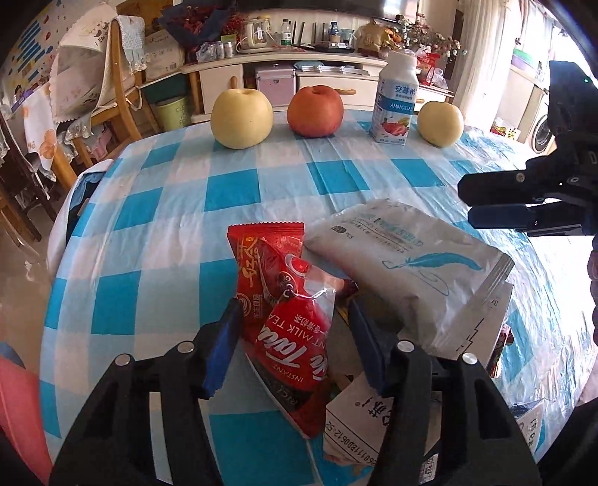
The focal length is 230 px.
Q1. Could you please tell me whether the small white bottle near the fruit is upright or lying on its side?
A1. It is upright.

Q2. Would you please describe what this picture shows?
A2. Black gripper jaws reach toward a pile of packets and boxes on a table with a blue-and-white checked cover, with fruit and a bottle behind them and a cluttered room in the background.

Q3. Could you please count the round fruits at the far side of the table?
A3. There are three round fruits.

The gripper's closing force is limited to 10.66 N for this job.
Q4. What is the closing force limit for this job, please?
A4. 10.66 N

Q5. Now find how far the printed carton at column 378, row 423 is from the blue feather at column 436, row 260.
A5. about 9.0 centimeters

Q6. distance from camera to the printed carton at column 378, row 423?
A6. about 7.0 centimeters

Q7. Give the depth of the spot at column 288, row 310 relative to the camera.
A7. about 9.5 centimeters

